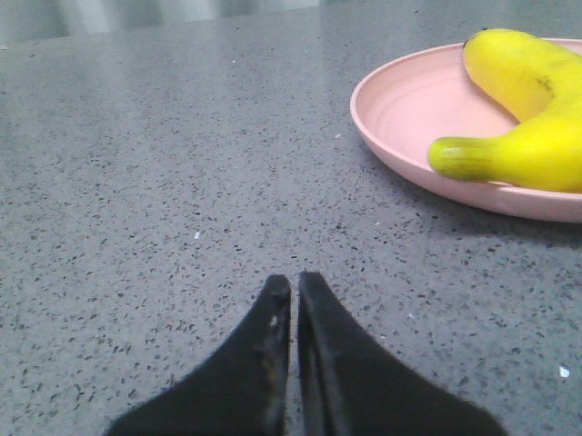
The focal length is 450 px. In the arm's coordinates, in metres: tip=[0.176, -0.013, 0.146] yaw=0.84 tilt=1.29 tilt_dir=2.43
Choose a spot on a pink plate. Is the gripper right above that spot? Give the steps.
Pink plate: pixel (419, 99)
Going straight down, the gripper lands at: (295, 410)
Error right in the picture ≈ 0.087 m
Error up in the picture ≈ 0.214 m
Picture right, in the arm's axes = (cos(yaw), sin(yaw)) = (cos(0.84), sin(0.84)) = (0.667, 0.745)
Picture up, in the arm's axes = (-sin(yaw), cos(yaw)) = (-0.745, 0.667)
Move = error right × picture right + error up × picture up = 0.087 × (0.667, 0.745) + 0.214 × (-0.745, 0.667) = (-0.101, 0.208) m
New position = tip + move = (0.176, -0.013) + (-0.101, 0.208) = (0.075, 0.195) m
Length of the move = √((-0.101)² + 0.208²) = 0.231 m
Lined up (within 0.02 m)? 0.231 ≥ 0.02, so no
